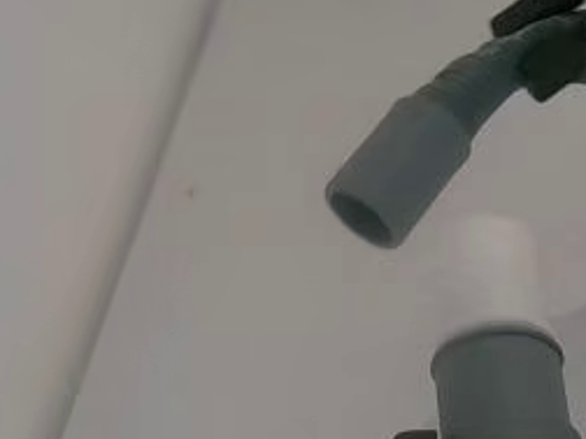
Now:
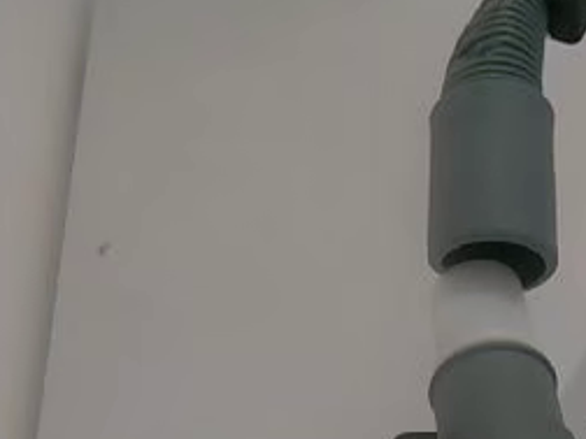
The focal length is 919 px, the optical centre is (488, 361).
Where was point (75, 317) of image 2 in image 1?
[160, 256]
